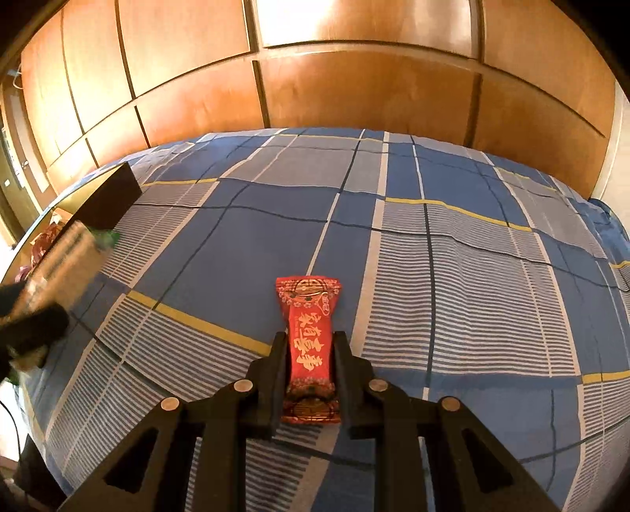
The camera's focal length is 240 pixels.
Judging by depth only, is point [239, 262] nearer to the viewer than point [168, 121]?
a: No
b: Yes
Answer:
b: Yes
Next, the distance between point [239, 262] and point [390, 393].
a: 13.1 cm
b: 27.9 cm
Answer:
a: 13.1 cm
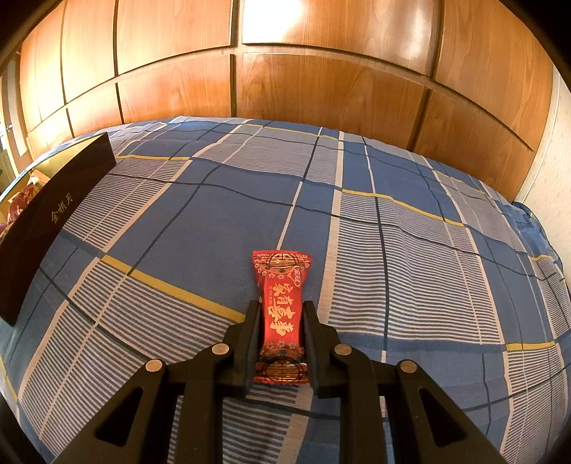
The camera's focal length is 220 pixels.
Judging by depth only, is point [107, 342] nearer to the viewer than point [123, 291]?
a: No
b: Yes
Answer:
b: Yes
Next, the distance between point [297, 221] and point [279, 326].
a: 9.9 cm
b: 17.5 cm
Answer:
a: 9.9 cm
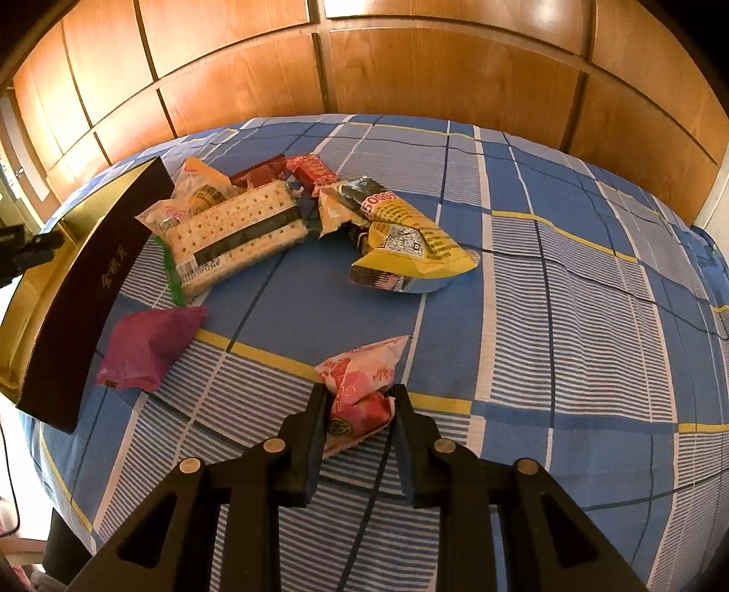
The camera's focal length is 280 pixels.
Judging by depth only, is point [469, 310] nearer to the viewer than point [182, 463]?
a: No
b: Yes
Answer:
a: No
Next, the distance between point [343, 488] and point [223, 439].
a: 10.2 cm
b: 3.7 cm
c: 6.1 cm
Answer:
c: 6.1 cm
